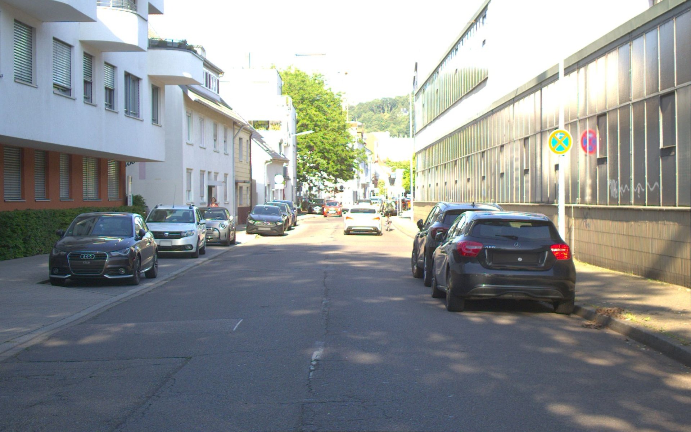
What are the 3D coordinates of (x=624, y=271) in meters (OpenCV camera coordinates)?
(5.47, 1.16, 23.97)

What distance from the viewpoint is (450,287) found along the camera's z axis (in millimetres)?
19427

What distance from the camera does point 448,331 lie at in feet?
48.5

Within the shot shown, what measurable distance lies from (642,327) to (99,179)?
1276 inches

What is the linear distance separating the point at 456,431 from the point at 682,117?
13.1 metres

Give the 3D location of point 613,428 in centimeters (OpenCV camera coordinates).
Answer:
(185, 148, 843)

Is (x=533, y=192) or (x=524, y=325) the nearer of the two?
(x=524, y=325)

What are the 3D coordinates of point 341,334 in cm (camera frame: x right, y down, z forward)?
(-2, 140, 1408)

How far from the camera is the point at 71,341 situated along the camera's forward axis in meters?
13.9

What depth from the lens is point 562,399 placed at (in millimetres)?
9899

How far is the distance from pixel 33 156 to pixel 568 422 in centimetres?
2973

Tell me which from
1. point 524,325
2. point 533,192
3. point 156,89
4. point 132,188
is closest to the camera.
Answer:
point 524,325

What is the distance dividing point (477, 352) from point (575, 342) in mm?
1686

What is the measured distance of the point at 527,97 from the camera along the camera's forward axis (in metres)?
37.2

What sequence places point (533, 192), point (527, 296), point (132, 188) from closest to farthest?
point (527, 296) → point (533, 192) → point (132, 188)

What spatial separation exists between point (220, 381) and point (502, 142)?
33.1 meters

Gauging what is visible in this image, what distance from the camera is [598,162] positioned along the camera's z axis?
26792mm

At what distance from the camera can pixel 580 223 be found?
93.5 feet

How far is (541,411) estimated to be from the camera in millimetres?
9136

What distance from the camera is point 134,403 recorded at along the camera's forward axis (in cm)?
982

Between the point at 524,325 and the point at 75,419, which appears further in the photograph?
the point at 524,325

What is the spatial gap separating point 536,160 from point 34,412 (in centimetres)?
2776

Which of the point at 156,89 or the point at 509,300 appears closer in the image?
the point at 509,300
